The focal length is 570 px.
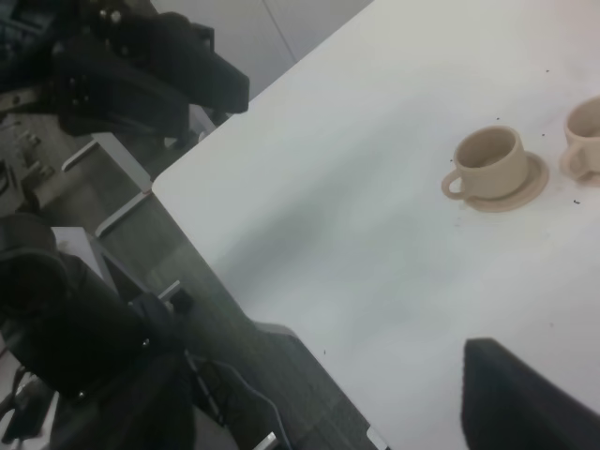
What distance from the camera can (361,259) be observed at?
532 mm

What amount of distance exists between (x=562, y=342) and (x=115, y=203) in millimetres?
2198

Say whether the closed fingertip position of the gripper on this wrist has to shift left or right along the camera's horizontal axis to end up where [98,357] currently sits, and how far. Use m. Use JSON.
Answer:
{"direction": "left", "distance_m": 0.162}

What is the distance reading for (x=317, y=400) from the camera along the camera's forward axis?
1.267 meters

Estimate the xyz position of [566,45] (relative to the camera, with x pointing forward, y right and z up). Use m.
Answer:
(0.620, 0.284, 0.194)

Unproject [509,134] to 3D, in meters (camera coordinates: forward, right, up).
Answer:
(0.482, 0.173, 0.076)

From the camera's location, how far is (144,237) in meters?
2.100

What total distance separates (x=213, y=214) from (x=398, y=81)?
289 millimetres

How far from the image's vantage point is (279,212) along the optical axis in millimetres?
646

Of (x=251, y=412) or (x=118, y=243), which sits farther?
(x=118, y=243)

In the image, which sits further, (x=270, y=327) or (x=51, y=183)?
(x=51, y=183)

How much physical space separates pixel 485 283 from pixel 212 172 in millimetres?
448

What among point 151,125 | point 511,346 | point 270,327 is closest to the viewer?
point 151,125

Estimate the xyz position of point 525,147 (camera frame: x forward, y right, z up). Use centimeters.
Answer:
(53.8, 20.9, 7.3)

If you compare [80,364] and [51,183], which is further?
[51,183]

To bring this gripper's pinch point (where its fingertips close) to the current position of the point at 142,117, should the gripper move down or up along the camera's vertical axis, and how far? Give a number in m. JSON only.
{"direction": "up", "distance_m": 0.092}

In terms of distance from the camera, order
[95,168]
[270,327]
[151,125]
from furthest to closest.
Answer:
[95,168] → [270,327] → [151,125]

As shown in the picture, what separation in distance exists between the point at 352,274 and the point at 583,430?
1.454 ft

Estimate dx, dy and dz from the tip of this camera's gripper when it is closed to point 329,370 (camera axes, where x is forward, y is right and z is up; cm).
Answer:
(33.9, 1.9, -8.7)

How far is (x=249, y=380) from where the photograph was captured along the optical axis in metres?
1.395

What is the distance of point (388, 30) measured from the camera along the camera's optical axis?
84.6 centimetres

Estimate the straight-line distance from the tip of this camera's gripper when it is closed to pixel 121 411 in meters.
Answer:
0.042

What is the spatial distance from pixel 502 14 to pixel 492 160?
31.1 cm

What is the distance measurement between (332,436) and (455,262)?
82.1 cm

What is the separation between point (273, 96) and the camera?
2.865 feet

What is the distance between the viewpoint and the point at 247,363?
143.5cm

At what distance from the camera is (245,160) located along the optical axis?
0.767 m
